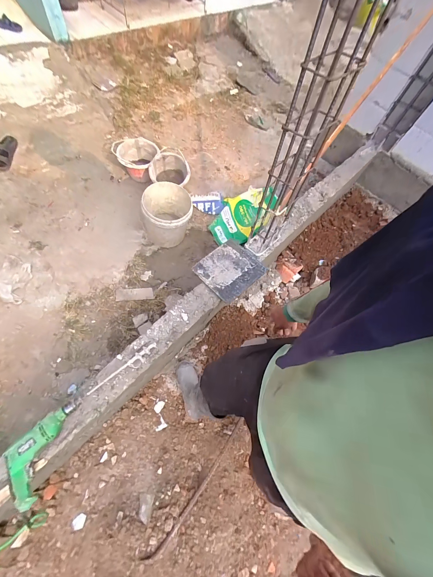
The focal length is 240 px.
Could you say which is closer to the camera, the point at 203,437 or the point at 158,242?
the point at 203,437

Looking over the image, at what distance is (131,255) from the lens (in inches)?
62.00

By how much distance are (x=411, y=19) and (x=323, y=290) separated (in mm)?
2388

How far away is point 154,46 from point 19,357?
224.2 centimetres

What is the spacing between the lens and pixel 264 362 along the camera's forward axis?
0.560 meters

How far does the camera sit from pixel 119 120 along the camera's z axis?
67.30 inches

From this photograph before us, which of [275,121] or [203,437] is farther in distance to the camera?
[275,121]

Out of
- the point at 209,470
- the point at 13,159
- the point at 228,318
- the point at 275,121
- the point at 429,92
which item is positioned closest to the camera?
the point at 209,470

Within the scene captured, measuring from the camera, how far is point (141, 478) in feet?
3.205

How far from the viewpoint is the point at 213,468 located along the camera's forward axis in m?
1.039

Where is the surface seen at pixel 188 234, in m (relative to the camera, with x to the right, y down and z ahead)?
(-0.193, -0.374, 1.684)

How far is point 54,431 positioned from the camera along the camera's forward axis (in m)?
0.786

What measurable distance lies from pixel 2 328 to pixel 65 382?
42.0 cm

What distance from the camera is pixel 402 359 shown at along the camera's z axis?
7.07 inches

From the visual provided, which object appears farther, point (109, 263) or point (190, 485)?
point (109, 263)

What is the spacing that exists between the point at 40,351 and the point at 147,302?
59.2 cm

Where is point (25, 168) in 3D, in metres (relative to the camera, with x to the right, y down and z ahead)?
(-1.220, -0.766, 1.539)

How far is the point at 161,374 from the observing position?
3.905 feet

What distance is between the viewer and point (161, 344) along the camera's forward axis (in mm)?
1001

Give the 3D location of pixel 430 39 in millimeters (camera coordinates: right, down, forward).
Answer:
(1387, -1616, 1567)

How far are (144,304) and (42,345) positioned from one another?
1.820 feet

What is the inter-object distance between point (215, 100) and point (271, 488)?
2537 mm

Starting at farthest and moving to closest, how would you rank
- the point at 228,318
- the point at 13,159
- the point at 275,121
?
the point at 275,121 → the point at 13,159 → the point at 228,318
